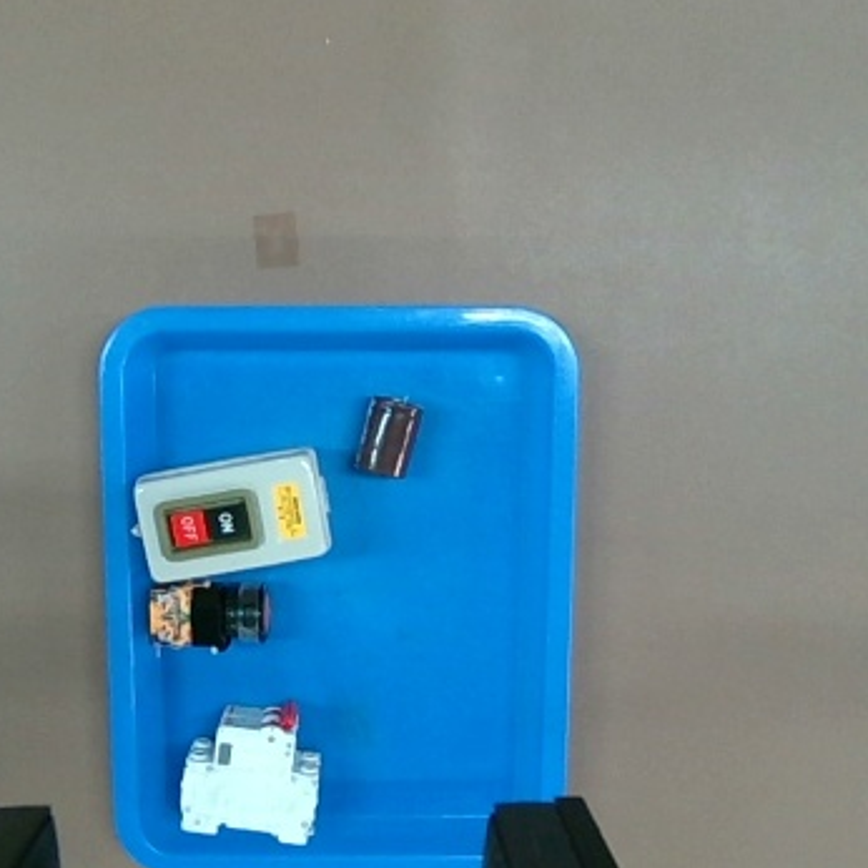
What distance is the blue tray at (528, 628) from the robot's fingertips? Give it in cm. Answer in JSON. -> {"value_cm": 43.0}
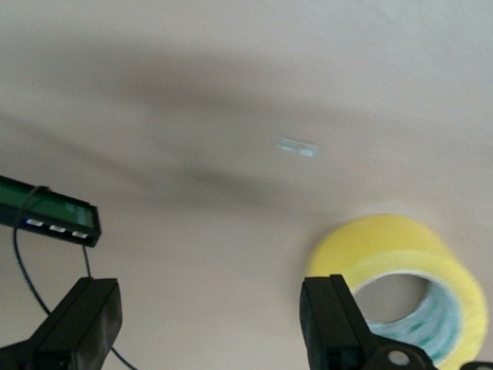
What distance is the roll at (403, 250) from the robot's fingertips? Give it in cm. Answer in JSON. -> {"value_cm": 15.5}
